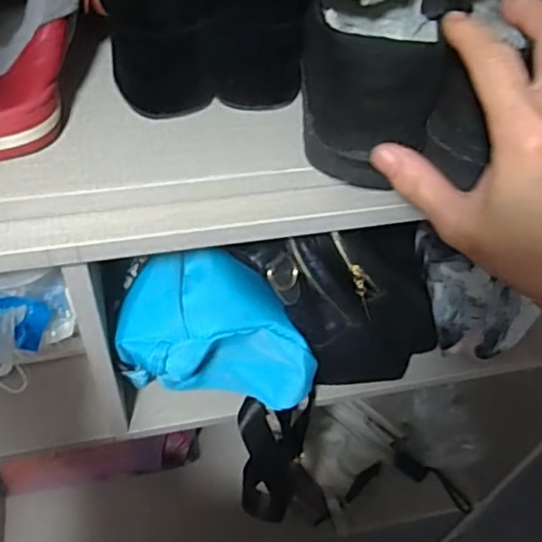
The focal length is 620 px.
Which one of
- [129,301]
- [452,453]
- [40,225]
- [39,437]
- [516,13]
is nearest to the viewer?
[516,13]

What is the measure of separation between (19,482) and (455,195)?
35.69 inches

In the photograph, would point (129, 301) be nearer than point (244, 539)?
Yes

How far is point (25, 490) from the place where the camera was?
966 millimetres

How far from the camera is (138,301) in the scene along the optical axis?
504 millimetres

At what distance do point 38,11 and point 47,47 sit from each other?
0.02 m

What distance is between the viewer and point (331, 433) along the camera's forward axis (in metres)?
1.05

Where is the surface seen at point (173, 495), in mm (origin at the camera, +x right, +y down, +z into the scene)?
(-160, 366, 997)

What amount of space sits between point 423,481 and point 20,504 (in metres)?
0.66

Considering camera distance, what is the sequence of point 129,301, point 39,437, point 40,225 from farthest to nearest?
point 39,437
point 129,301
point 40,225

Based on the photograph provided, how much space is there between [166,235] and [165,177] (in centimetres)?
3.5

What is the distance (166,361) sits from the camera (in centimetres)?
48.8

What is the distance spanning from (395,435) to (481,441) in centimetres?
14.1

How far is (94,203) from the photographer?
1.199 feet

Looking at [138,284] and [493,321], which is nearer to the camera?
[138,284]

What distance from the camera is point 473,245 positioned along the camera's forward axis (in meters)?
0.30

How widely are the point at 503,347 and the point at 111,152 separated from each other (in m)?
0.47

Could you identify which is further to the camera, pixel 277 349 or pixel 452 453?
pixel 452 453

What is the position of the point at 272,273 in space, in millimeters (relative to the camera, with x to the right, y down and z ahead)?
(1, 2, 470)

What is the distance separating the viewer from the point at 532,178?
0.28m

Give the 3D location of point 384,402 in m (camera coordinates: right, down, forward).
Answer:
(0.196, 0.227, 1.063)

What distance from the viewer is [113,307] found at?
0.52 m

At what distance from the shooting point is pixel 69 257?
36.3 cm
